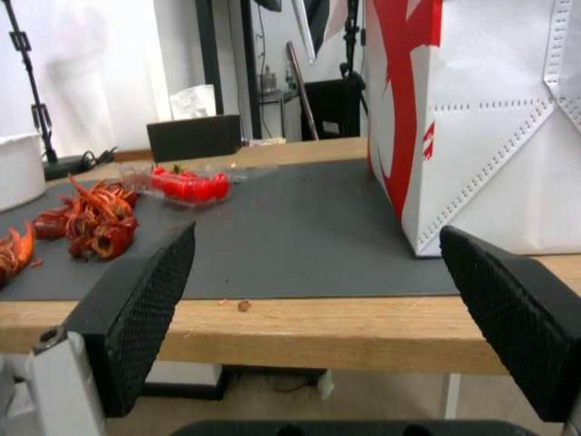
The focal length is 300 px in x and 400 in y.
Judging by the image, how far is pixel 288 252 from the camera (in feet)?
0.91

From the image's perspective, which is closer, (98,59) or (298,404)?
(98,59)

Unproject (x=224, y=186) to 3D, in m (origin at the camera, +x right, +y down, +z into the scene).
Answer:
(-0.102, -0.036, 0.444)

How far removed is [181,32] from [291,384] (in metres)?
1.01

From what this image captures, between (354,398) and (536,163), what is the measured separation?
1.00 metres

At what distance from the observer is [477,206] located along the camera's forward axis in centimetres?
22.6

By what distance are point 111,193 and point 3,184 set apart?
268 mm

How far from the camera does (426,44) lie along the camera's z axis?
0.21 m

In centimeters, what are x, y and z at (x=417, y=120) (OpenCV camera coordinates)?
(10.1, -5.9, 23.2)

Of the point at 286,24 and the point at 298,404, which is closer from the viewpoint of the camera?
the point at 298,404

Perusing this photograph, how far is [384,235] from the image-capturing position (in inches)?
11.20

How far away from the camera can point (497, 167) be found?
0.22 meters

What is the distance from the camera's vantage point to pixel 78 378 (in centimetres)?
6.3

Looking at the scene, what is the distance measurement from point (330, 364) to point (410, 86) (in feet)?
0.59

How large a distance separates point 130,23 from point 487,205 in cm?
95.4

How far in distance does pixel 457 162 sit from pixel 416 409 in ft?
3.30

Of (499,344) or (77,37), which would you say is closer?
(499,344)

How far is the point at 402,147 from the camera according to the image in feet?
0.88

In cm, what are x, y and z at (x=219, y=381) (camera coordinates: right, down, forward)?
(-27.2, 46.6, 109.9)

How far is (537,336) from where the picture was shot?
0.240 ft

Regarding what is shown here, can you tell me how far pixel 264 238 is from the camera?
12.16 inches

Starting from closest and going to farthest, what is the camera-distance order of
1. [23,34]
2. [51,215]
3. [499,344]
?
[499,344] < [51,215] < [23,34]

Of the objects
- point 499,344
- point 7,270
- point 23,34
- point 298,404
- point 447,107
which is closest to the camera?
point 499,344
